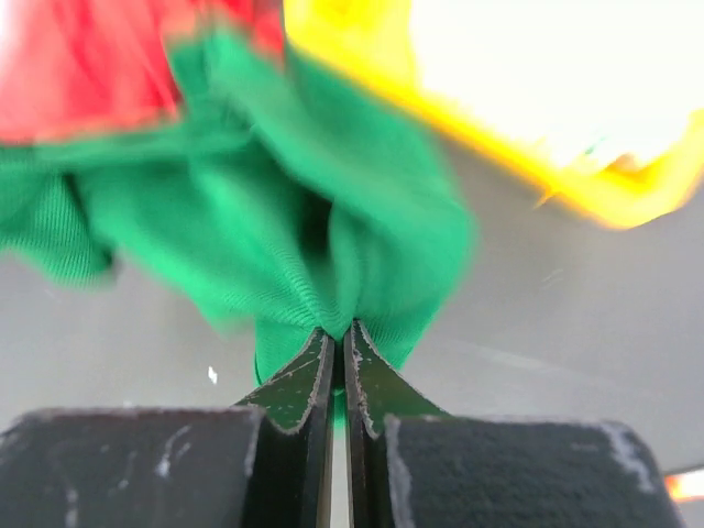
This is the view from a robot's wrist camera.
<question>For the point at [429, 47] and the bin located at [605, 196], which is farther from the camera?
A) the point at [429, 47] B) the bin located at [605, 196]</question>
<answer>A</answer>
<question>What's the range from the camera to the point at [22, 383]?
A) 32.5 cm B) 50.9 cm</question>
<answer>A</answer>
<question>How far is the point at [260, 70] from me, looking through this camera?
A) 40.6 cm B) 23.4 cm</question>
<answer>B</answer>
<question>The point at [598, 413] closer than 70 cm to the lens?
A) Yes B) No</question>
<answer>A</answer>
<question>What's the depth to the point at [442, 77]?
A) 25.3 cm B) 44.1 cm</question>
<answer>A</answer>
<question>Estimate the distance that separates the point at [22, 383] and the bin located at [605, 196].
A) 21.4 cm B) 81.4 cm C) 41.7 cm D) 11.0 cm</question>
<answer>C</answer>
